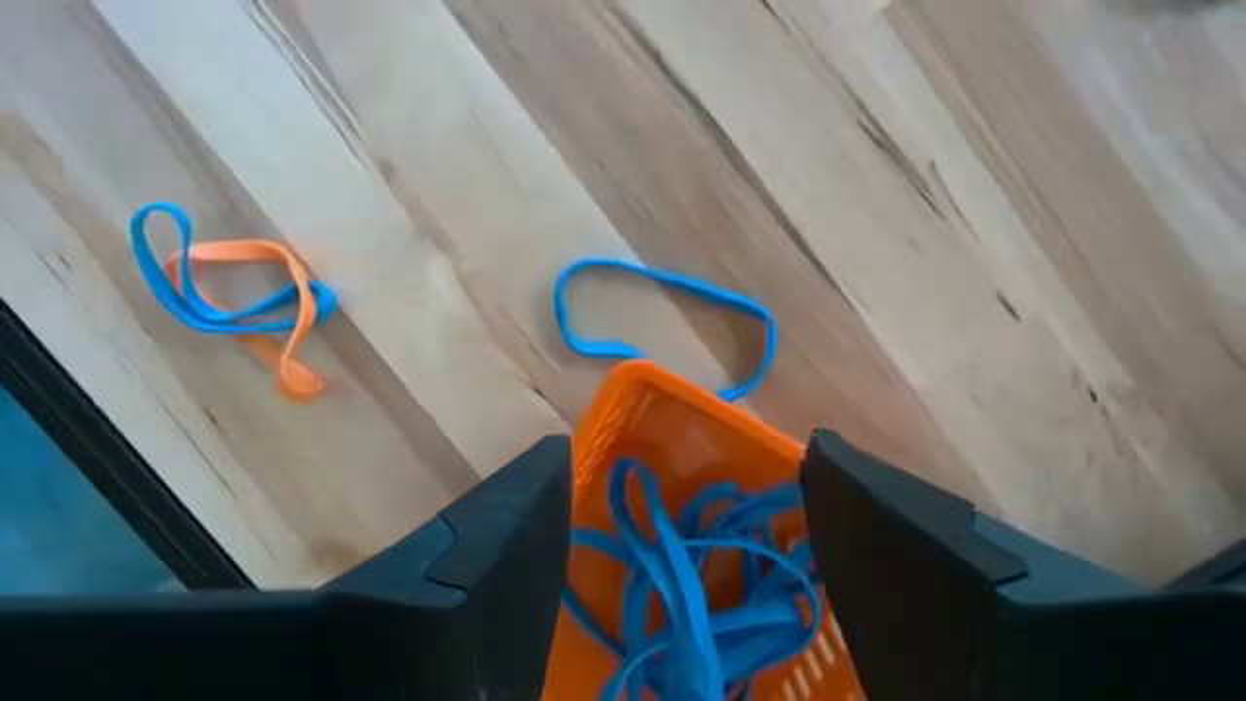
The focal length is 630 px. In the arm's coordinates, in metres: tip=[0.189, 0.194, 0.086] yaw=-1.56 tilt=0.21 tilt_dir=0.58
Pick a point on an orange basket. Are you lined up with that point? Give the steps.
Orange basket: at (659, 421)
Spot straight below the gripper: (703, 352)
Error right in the image ≈ -0.013 m
Error up in the image ≈ -0.022 m
Image right, in the arm's axes = (cos(yaw), sin(yaw)) = (cos(-1.56), sin(-1.56)) = (0.011, -1.000)
Image up, in the arm's axes = (-sin(yaw), cos(yaw)) = (1.000, 0.011)
Move = error right × image right + error up × image up = -0.013 × (0.011, -1.000) + (-0.022) × (1.000, 0.011) = (-0.022, 0.013) m
New position = tip + move = (0.189, 0.194) + (-0.022, 0.013) = (0.167, 0.207) m
Distance to move = √((-0.022)² + 0.013²) = 0.026 m
Lined up (within 0.02 m)? 0.026 ≥ 0.02, so no
